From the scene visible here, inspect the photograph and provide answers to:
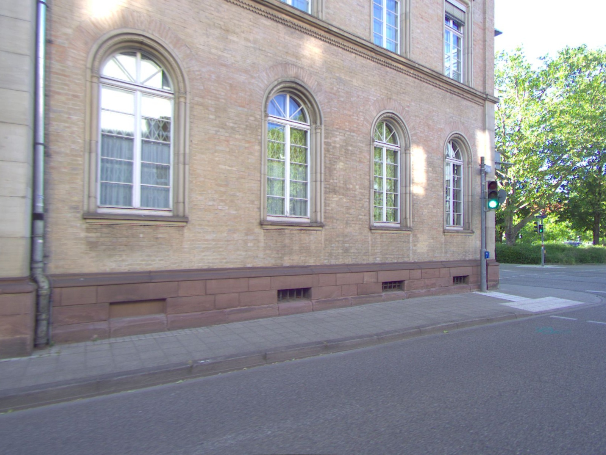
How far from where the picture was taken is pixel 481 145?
476 inches

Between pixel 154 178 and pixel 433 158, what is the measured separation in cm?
756

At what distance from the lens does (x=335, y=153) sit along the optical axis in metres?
8.36

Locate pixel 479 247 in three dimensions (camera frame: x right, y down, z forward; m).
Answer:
(5.37, 0.58, 11.41)

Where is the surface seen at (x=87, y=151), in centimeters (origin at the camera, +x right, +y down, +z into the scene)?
(-320, -108, 551)

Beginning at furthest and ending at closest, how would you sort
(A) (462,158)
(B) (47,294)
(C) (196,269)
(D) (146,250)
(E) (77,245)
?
(A) (462,158)
(C) (196,269)
(D) (146,250)
(E) (77,245)
(B) (47,294)

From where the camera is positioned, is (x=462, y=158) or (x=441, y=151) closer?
(x=441, y=151)

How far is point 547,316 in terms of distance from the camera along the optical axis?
26.3 feet

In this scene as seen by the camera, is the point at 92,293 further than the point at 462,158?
No

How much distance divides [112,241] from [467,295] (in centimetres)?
873

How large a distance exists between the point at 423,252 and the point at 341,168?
11.7ft

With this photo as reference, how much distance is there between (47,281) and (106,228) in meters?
1.04

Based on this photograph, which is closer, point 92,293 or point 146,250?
point 92,293

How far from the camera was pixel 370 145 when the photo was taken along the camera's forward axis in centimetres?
899

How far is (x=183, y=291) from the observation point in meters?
6.19

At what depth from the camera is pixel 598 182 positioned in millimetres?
30080

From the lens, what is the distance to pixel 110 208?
586 cm

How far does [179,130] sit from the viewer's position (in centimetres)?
633

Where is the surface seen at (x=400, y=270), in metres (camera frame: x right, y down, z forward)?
(2.49, 1.05, 9.54)

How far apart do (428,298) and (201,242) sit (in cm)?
573

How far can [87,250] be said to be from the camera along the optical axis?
548 centimetres

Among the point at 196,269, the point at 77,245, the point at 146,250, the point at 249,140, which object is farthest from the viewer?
the point at 249,140

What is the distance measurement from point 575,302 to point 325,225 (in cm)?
711
